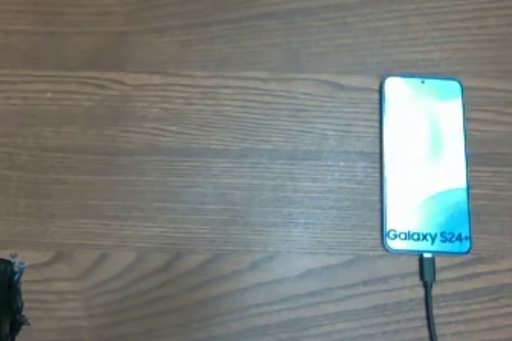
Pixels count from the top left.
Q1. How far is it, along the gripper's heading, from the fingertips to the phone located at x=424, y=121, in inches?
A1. approximately 13.2 inches

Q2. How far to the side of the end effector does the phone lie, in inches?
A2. 5.9 inches to the right

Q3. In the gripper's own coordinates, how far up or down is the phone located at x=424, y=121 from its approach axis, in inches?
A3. 5.3 inches down

